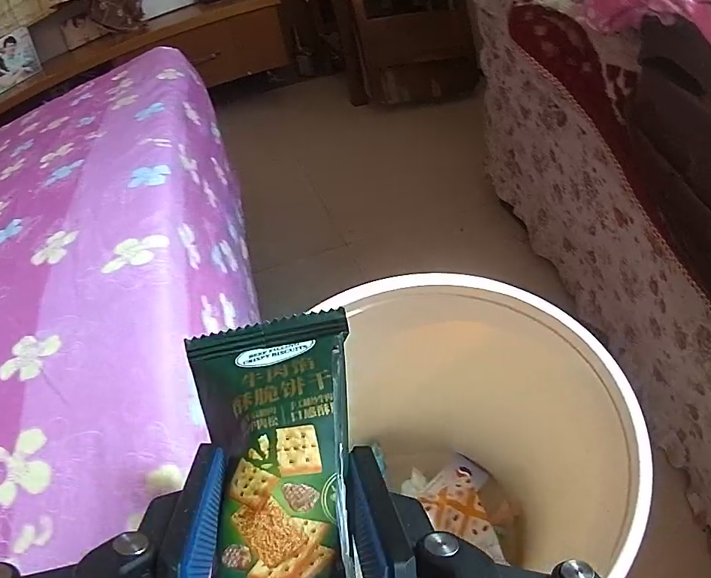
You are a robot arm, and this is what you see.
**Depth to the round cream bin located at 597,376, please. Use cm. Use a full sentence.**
The estimated depth of the round cream bin located at 597,376 from the camera is 27.1 cm.

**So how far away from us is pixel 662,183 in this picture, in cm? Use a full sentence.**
From the lens, pixel 662,183 is about 37.7 cm away.

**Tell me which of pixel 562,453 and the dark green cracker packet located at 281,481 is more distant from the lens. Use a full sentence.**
As for pixel 562,453 and the dark green cracker packet located at 281,481, the farther away is pixel 562,453.

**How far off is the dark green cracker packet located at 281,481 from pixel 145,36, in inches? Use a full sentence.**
The straight-line distance between pixel 145,36 and the dark green cracker packet located at 281,481 is 57.7 in.

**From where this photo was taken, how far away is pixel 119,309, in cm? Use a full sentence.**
The z-distance from the camera to pixel 119,309 is 22.7 cm.

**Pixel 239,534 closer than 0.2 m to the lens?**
yes

